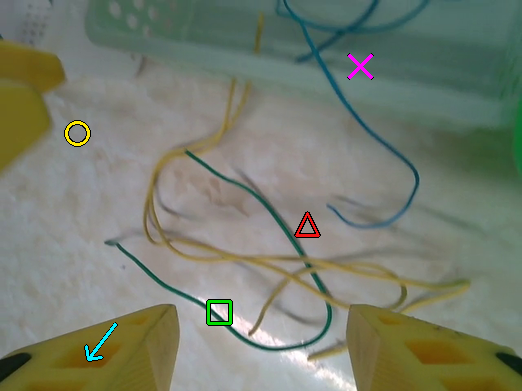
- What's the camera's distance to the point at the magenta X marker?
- 22.0 centimetres
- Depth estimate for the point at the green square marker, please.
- 25.4 centimetres
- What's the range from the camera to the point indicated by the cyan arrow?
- 7.2 centimetres
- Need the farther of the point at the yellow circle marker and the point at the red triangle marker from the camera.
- the point at the yellow circle marker
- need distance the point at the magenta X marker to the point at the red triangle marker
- 11.6 centimetres
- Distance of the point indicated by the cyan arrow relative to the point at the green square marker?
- 19.0 centimetres
